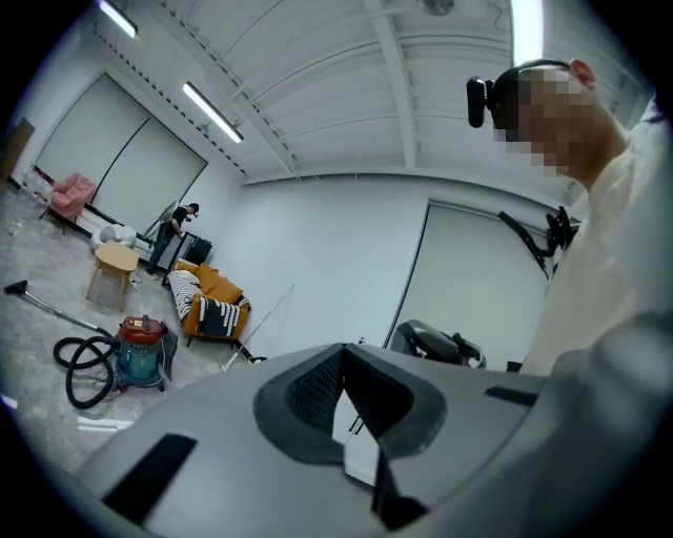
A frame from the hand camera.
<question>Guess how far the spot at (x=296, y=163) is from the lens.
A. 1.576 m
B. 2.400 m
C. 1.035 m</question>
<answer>B</answer>
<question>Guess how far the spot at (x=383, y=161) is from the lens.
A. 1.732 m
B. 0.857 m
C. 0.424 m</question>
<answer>A</answer>
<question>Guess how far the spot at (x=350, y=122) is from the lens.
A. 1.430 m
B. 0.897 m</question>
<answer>A</answer>
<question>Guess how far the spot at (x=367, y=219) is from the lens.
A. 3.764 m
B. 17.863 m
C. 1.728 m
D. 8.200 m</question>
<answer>C</answer>
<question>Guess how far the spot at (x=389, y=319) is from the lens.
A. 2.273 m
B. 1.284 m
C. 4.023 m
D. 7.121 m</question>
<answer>B</answer>
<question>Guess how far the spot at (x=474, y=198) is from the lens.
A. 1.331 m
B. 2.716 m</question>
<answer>A</answer>
